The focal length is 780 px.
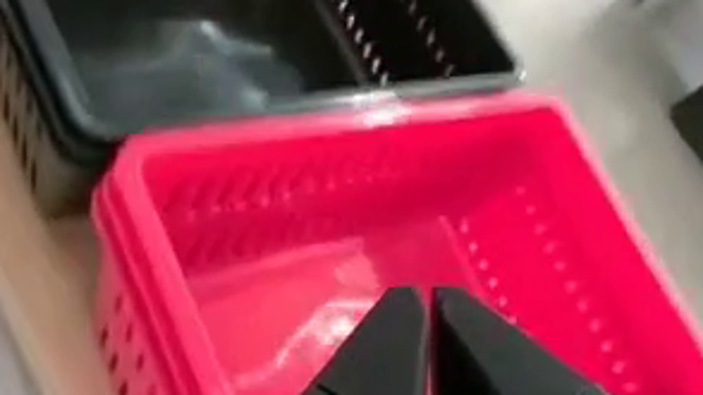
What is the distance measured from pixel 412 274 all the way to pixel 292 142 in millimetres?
90

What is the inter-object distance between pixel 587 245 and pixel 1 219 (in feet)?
0.574

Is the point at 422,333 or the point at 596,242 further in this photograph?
the point at 596,242

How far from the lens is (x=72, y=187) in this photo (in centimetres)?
19.8

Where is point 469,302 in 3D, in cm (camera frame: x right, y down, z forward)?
(1.5, 1.3, 9.9)

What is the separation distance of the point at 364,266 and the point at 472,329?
17.0cm

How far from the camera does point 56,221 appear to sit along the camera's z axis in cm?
21.7

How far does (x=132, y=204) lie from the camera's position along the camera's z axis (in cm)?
15.9

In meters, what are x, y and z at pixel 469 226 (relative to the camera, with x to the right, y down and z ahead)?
(0.042, 0.010, 0.277)

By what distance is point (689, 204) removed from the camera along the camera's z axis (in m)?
2.130

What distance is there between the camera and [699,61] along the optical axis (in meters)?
2.655

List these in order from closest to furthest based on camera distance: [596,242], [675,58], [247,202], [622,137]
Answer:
1. [247,202]
2. [596,242]
3. [622,137]
4. [675,58]

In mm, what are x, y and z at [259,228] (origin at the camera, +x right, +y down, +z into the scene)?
(-26, 9, 222)

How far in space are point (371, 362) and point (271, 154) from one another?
0.382ft

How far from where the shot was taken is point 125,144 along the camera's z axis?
0.166m

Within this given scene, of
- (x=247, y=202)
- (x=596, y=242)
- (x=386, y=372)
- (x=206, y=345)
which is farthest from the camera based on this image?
(x=596, y=242)

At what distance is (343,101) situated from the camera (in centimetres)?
20.6

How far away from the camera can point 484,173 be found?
0.867 feet

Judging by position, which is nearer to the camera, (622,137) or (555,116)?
(555,116)

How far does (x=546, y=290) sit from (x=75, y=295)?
5.84 inches

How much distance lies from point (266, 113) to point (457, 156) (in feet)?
0.264

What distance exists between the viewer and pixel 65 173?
192 mm

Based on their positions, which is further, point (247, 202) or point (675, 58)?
point (675, 58)
